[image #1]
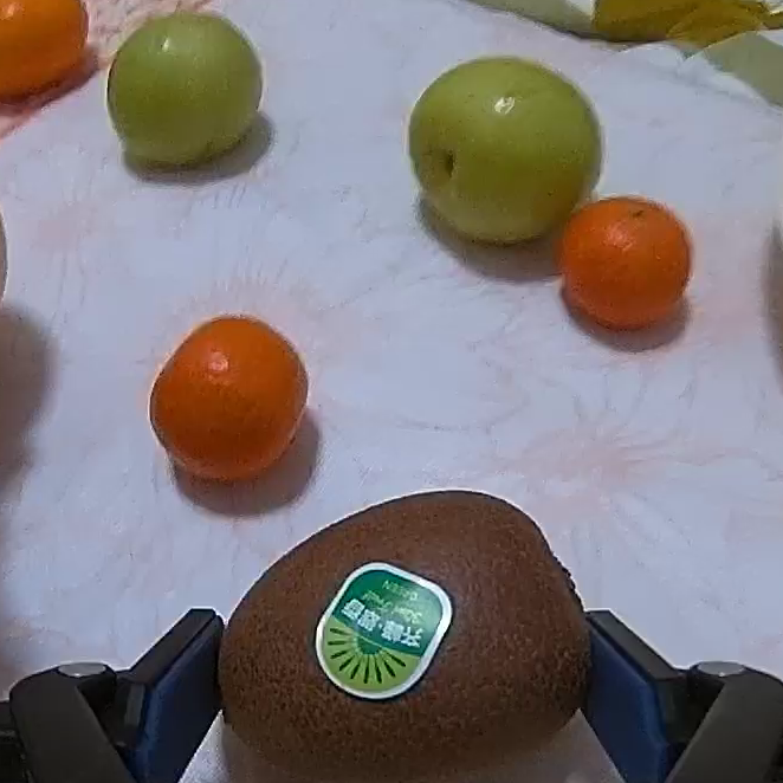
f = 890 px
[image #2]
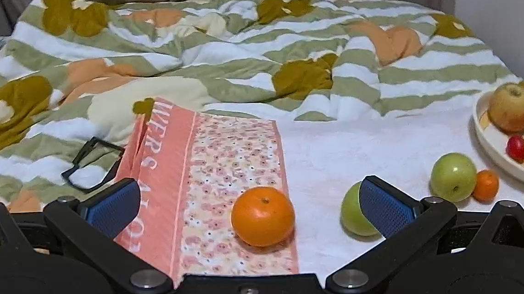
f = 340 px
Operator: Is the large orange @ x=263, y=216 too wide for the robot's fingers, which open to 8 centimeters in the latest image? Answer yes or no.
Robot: No
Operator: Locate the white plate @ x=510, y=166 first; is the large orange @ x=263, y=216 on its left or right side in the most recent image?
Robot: Left
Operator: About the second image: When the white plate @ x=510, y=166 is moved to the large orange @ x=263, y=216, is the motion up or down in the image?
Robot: Down
